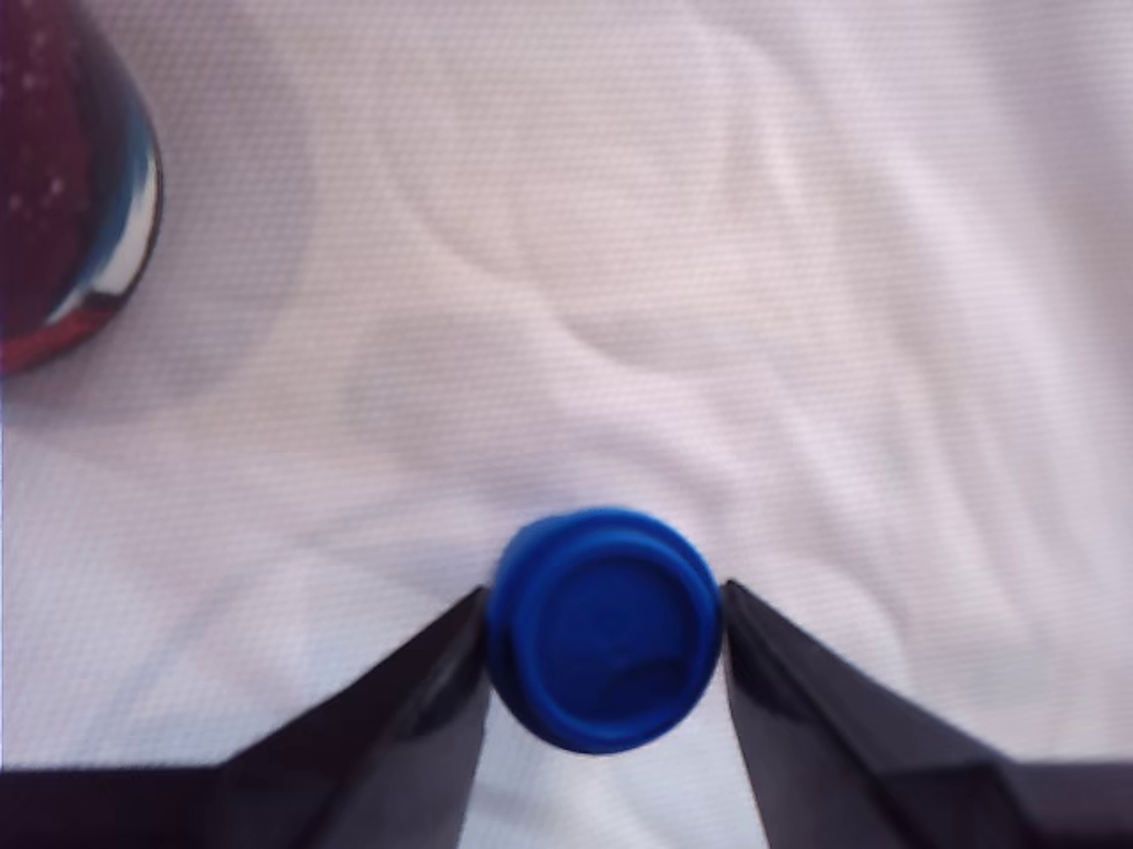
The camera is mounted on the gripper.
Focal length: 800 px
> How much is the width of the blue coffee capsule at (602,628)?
3.2 centimeters
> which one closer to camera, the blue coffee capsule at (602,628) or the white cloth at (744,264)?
the blue coffee capsule
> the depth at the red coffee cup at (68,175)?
9.9 centimeters
